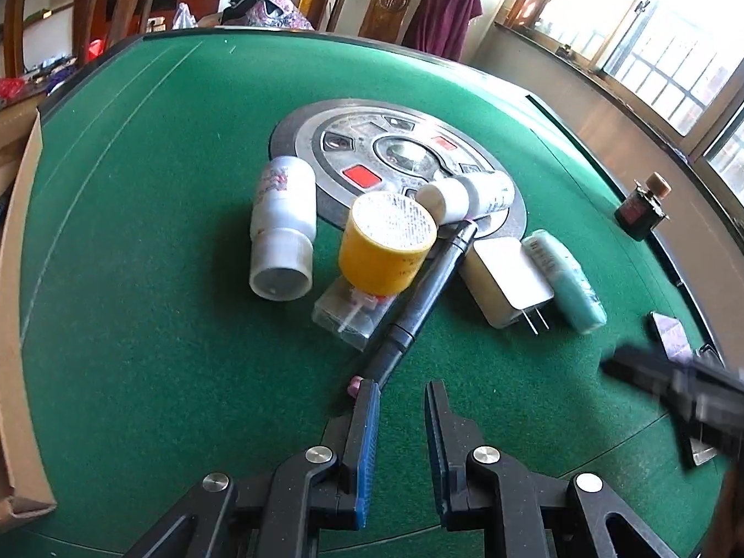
Going straight from the yellow jar at 388,239 to the white bottle at 284,209 covers 5.4 cm.
The yellow jar is approximately 3.7 cm in width.
Looking through the camera, the white bottle at 284,209 is about 14.9 cm away.
